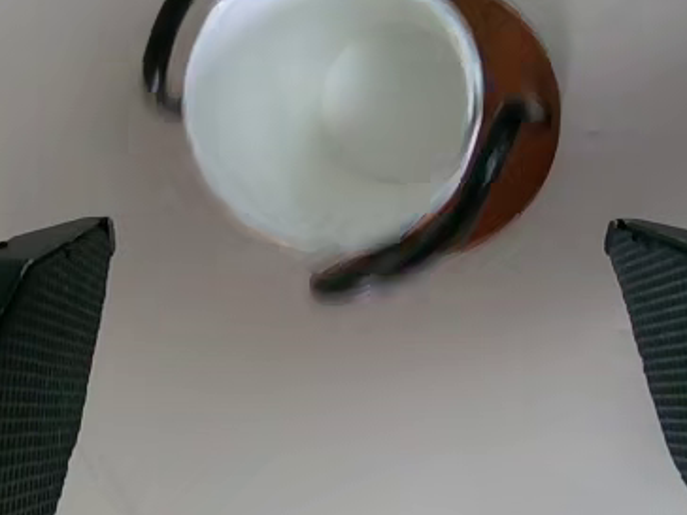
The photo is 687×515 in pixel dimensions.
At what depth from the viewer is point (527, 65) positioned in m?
0.262

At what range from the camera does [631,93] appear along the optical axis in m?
0.262

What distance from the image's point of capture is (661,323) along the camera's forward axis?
0.095 meters

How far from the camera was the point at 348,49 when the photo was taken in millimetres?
280

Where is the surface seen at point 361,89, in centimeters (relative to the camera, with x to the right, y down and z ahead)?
(0.7, -6.5, 28.3)

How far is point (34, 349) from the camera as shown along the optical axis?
7.2 cm

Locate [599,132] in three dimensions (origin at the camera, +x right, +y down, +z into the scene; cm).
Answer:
(9.0, -4.4, 26.7)

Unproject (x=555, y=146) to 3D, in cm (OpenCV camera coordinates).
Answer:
(7.5, -4.0, 27.0)

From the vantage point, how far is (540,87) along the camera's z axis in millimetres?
264

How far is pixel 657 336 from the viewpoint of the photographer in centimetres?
9.6

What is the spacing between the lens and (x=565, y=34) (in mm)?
264

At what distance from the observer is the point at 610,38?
0.854ft
